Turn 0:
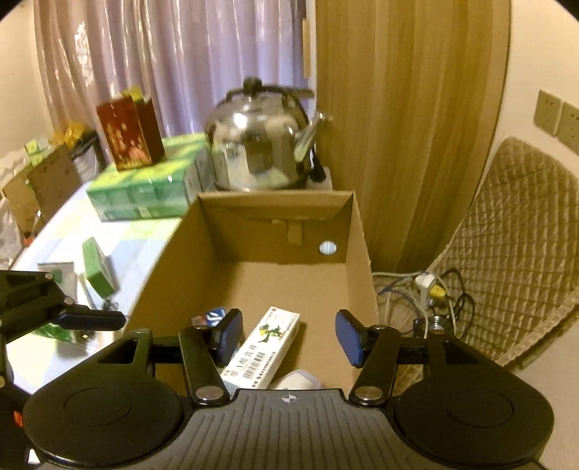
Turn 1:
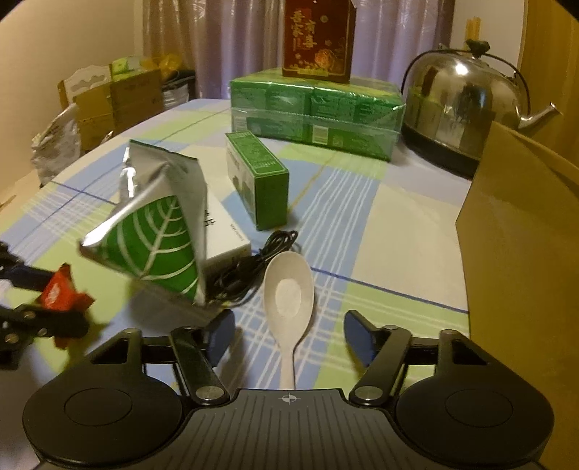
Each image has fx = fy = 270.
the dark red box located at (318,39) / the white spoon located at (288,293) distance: 37.3 centimetres
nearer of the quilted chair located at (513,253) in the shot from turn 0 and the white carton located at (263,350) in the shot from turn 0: The white carton
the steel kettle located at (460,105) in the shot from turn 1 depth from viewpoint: 31.8 centimetres
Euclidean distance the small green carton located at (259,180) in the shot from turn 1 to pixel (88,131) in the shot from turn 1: 114.0 centimetres
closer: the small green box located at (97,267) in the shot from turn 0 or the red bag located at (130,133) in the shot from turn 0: The small green box
